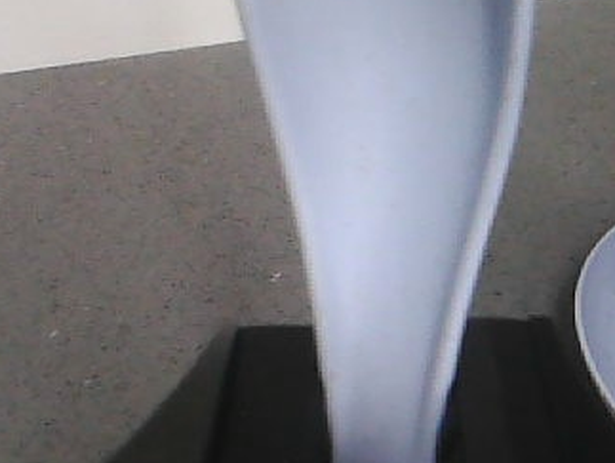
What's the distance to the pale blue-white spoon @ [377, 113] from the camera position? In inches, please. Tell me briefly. In this image, the depth of the pale blue-white spoon @ [377, 113] is roughly 4 inches.
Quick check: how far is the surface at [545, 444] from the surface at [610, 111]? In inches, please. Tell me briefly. From the surface at [545, 444] to the surface at [610, 111] it is 22 inches.
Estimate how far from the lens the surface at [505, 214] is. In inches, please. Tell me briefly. The surface at [505, 214] lies at roughly 21 inches from the camera.
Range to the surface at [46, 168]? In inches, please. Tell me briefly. The camera is separated from the surface at [46, 168] by 23 inches.
